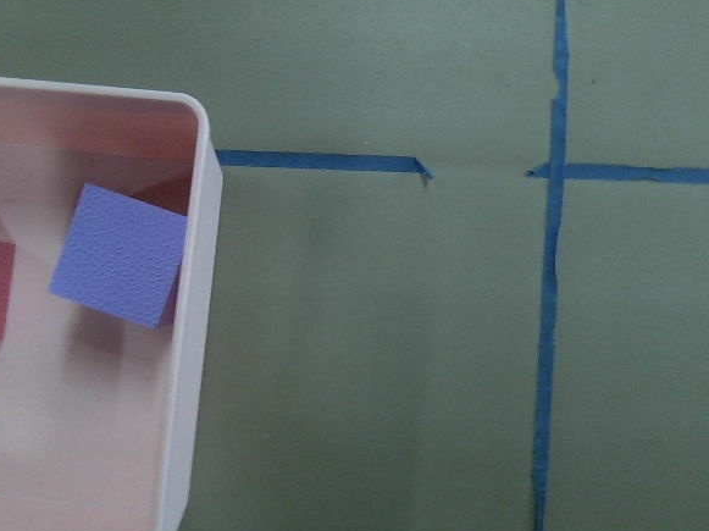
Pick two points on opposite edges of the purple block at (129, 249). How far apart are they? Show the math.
True size ≈ 6.1 cm
Endpoints: (107, 313), (145, 203)
Size in pixels = √((145 − 107)² + (313 − 203)²) = 116 px
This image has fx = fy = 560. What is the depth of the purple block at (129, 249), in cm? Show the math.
Depth = focal length × true size / size in pixels = 560 × 6.1 / 116 = 29.4 cm
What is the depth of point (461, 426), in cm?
35.9
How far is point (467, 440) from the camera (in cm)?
35.9
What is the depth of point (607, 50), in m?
0.36
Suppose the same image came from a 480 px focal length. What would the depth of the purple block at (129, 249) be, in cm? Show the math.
Depth = focal length × true size / size in pixels = 480 × 6.1 / 116 = 25.2 cm
